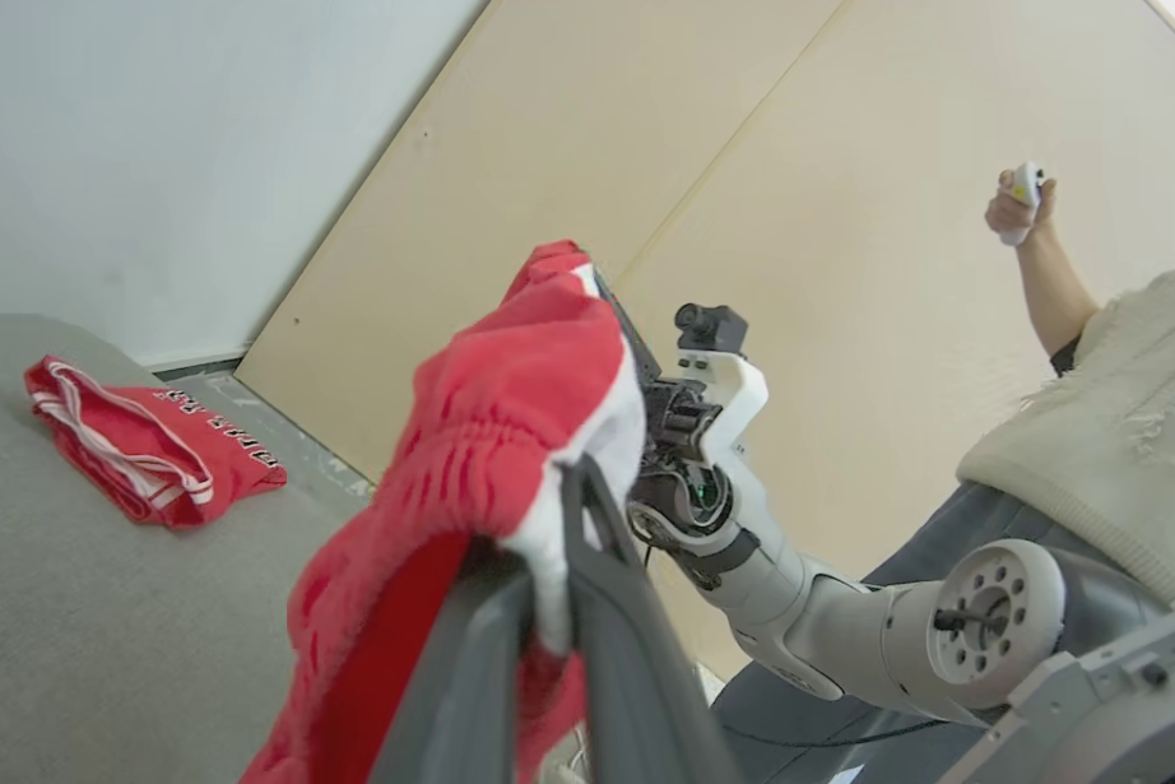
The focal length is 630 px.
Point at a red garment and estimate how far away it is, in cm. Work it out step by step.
Location: (166, 455)
Endpoints: (32, 365), (230, 504)
Size in the image = √((230 − 32)² + (504 − 365)²) = 242 px
Real size ≈ 19.9 cm
Distance from the camera = focal length × real size ÷ size in the image = 630 × 19.9 ÷ 242 = 51.8 cm
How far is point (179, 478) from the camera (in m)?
0.520
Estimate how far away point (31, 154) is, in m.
0.623
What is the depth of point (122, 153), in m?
0.724
